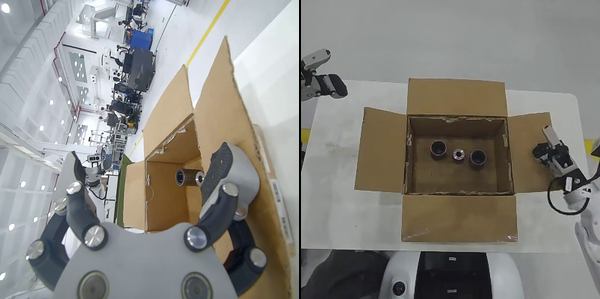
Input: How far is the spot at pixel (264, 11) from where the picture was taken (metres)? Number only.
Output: 0.81
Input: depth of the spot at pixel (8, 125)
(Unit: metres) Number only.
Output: 3.82
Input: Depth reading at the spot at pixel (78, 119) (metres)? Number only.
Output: 7.32
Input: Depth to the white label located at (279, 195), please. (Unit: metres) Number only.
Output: 0.22
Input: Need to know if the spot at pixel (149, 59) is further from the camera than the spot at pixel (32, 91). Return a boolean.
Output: false
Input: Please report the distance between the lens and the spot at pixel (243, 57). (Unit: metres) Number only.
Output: 0.30
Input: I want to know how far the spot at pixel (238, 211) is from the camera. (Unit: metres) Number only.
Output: 0.07
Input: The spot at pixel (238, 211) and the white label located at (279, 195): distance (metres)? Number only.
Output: 0.23
